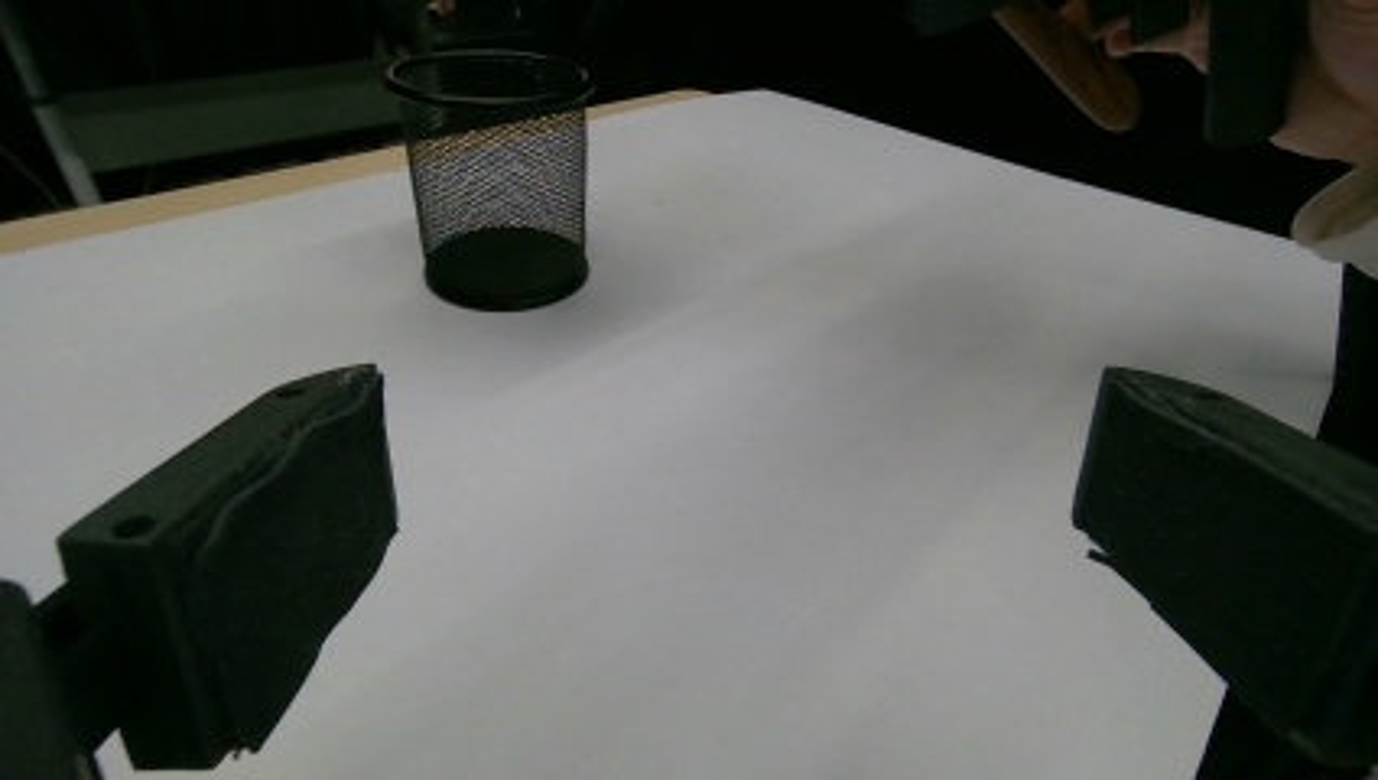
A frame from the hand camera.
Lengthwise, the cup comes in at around 0.129 metres.
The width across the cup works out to 0.076 metres.
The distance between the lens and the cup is 0.274 metres.
